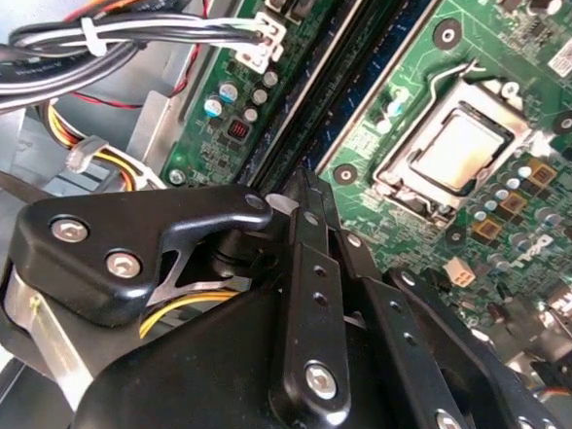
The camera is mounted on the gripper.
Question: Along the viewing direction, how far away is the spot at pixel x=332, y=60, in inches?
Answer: 6.4

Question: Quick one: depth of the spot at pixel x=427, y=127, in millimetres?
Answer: 180

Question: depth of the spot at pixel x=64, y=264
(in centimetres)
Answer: 6.8

